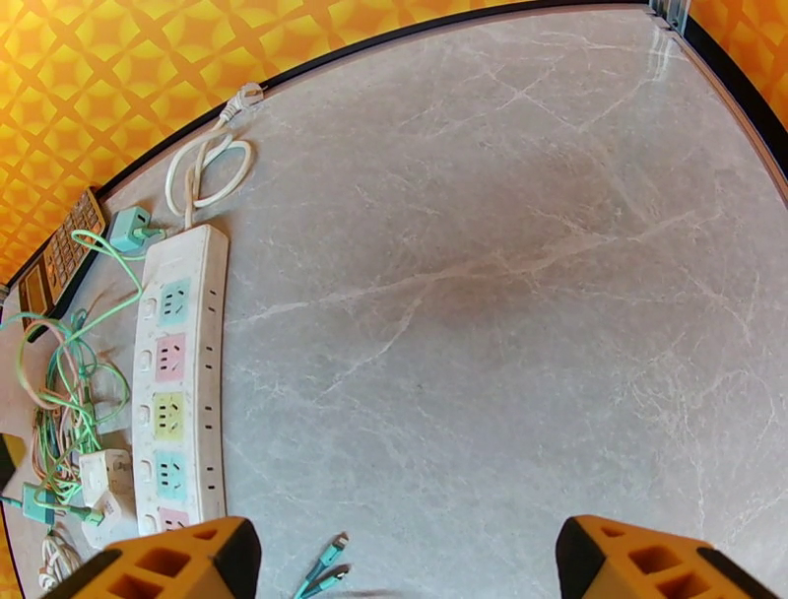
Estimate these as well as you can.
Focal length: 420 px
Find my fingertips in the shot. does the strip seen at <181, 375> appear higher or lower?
Higher
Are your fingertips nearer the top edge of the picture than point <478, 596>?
Yes
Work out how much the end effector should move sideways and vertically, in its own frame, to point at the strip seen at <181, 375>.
Left 15.8 cm and down 6.5 cm
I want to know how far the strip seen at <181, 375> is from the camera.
25.5 cm
